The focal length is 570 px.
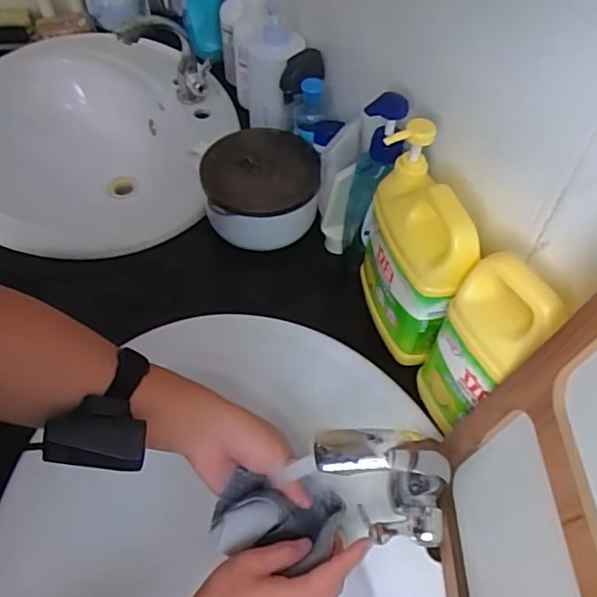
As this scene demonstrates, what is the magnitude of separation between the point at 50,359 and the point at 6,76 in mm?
903

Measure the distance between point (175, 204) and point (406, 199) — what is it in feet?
1.889

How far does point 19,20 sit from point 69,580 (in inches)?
39.94

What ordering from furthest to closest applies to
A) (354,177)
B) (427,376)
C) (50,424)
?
(354,177), (427,376), (50,424)

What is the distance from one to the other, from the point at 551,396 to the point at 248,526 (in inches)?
10.67

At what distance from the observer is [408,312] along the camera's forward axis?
1.927 ft

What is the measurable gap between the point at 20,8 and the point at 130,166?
40.5 cm

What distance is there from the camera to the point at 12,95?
1.085m

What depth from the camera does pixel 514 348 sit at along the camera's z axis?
47.1cm

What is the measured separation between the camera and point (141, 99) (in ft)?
3.298

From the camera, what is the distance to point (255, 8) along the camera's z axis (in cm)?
84.9

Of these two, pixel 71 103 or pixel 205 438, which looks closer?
pixel 205 438

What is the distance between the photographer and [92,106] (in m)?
1.046

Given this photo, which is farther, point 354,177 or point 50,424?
point 354,177

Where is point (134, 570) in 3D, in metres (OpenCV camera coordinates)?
(-0.182, 0.301, 0.648)

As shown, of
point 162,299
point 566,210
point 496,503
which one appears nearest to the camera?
point 566,210

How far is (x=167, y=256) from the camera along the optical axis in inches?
31.13

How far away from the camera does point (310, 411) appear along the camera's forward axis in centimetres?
62.3

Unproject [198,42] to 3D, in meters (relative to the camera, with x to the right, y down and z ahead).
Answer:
(-0.188, -0.479, 1.044)

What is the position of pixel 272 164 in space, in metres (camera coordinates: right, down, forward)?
(-0.035, -0.181, 0.756)

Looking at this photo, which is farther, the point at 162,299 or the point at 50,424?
the point at 162,299

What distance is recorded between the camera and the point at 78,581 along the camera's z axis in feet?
2.078

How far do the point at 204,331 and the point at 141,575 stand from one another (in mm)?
277
